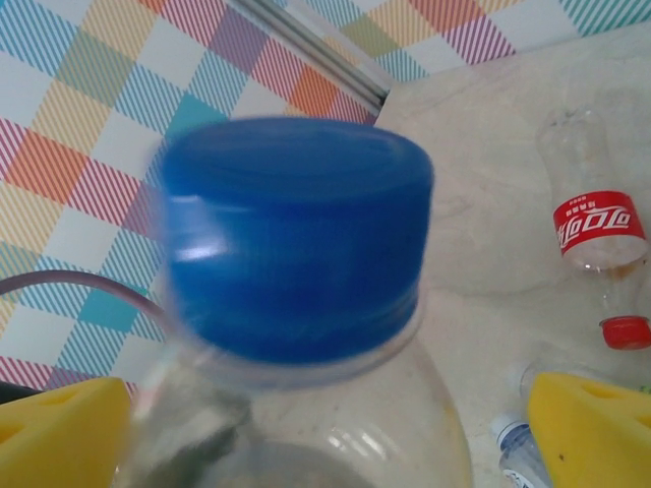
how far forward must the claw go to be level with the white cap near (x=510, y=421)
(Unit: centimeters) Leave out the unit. 17.4
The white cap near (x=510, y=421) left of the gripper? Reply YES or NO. NO
